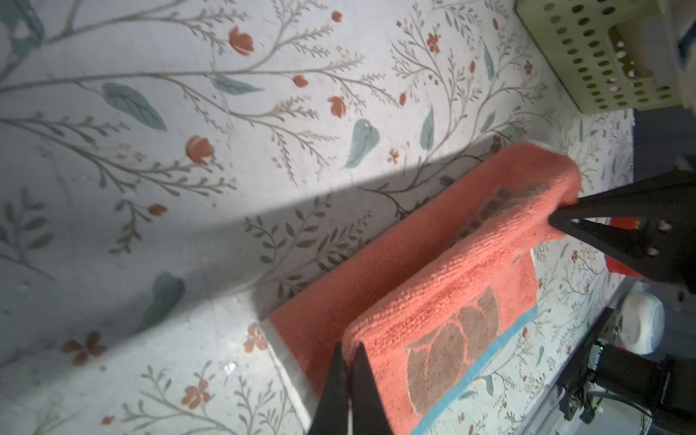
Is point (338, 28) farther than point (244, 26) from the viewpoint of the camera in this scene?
Yes

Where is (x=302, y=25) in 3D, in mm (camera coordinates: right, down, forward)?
(-24, -97, 132)

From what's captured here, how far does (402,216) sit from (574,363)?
393mm

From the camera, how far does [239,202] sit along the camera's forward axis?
0.123 meters

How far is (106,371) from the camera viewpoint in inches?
4.02

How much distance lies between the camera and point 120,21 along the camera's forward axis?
0.096 m

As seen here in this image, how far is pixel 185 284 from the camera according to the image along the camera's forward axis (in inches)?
4.48

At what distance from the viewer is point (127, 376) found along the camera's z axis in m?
0.106

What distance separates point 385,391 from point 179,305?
5.37 inches

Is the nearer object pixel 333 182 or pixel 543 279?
pixel 333 182

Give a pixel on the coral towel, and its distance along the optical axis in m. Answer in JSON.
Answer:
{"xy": [433, 286], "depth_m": 0.124}

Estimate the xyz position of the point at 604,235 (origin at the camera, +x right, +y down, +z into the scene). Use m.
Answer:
(0.215, 0.014, 0.204)

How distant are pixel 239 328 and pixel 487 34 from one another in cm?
28.1

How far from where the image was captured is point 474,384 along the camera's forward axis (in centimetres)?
23.9

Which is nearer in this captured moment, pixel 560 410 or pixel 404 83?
pixel 404 83

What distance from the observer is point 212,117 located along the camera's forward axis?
0.114 m

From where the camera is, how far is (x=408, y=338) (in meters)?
0.131

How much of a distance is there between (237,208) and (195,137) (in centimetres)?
3.5
